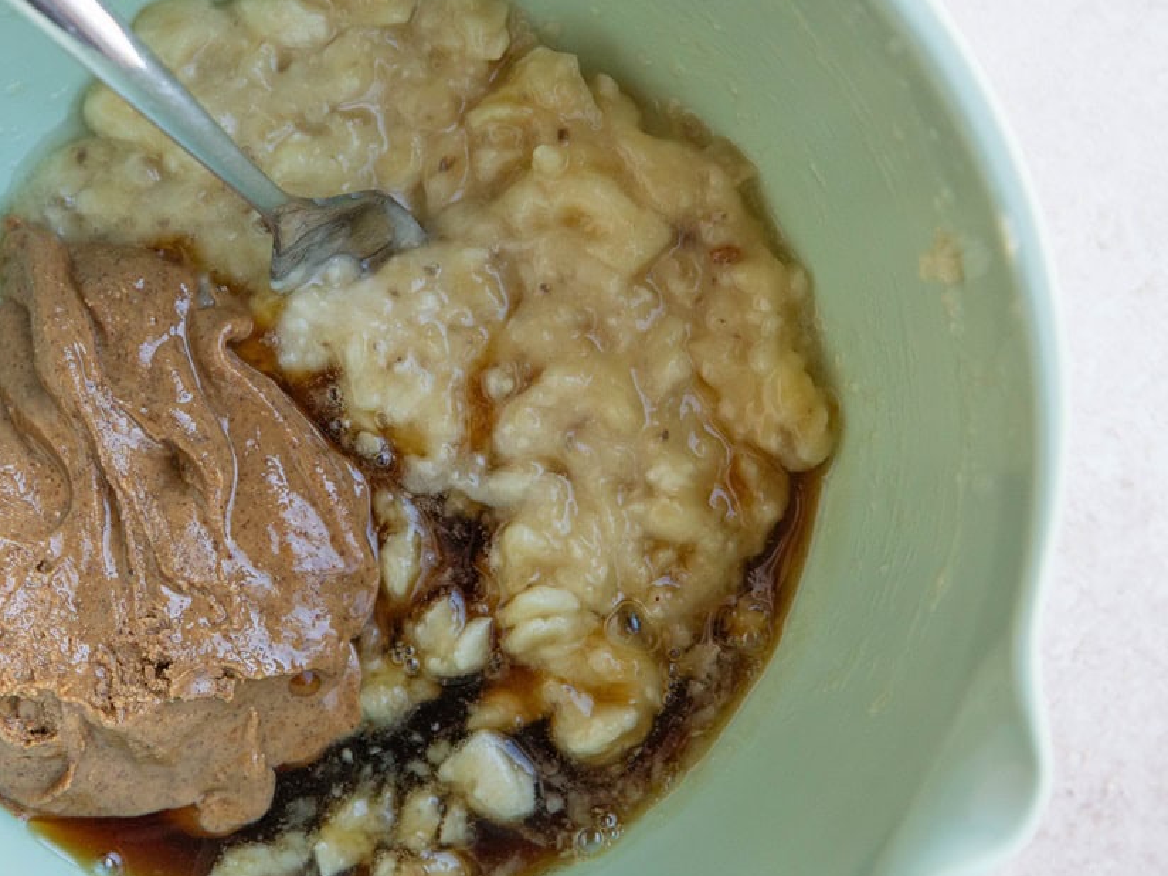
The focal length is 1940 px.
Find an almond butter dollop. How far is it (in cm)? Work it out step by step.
Pixel: (125, 549)
Endpoints: (44, 233), (201, 829)
Size in pixels = √((201 - 44)² + (829 - 233)²) = 616 px
Physical size ≈ 9.7 cm
Distance from the camera = focal length × physical size / size in pixels = 1940 × 9.7 / 616 = 30.5 cm
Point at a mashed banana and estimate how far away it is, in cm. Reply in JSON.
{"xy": [482, 372], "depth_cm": 31.5}
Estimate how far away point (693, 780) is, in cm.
31.0
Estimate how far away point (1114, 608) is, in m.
0.321
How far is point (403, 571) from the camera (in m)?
0.318
